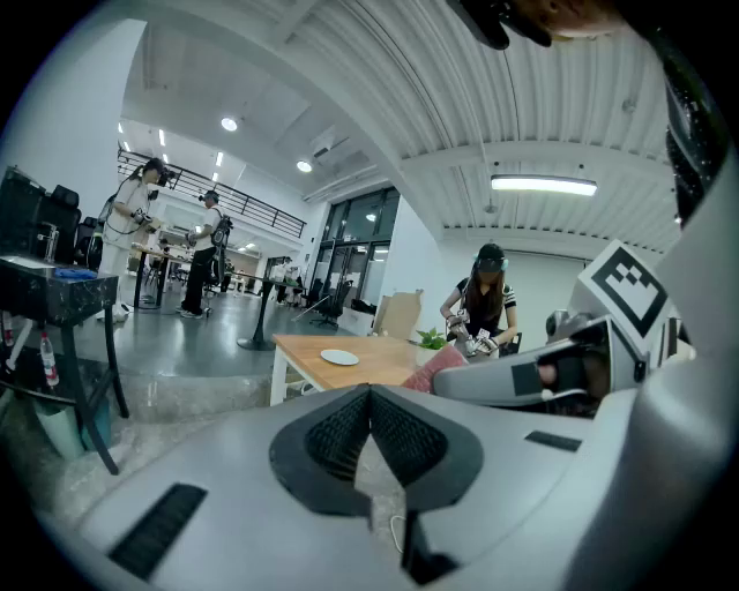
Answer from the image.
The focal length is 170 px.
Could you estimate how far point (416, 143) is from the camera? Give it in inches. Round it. Its depth is about 64 in.
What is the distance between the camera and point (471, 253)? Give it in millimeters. It's about 3189 mm away.
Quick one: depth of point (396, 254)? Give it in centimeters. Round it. Roughly 419 cm from the viewpoint.
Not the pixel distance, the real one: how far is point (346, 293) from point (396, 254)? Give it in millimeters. Close to 1554 mm.
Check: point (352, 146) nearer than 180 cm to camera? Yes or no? no
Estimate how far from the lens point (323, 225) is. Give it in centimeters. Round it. Depth: 672 cm.
